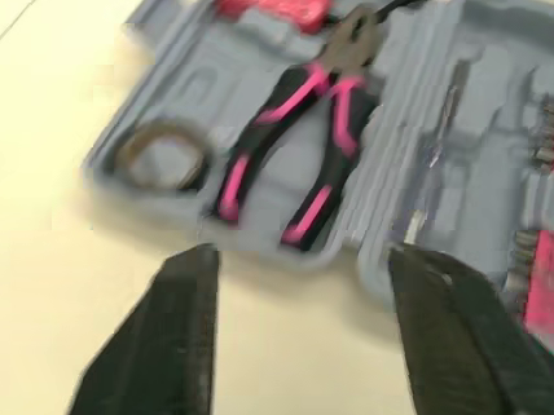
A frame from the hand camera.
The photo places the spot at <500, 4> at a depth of 0.284 m.
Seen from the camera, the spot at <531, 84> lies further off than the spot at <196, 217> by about 0.045 m.
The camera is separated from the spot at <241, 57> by 0.270 m.
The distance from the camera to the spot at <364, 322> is 0.209 m.
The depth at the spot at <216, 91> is 0.258 m.
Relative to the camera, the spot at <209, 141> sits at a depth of 0.241 m.
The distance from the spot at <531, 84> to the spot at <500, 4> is 0.055 m.
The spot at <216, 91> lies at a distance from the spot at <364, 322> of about 0.134 m.
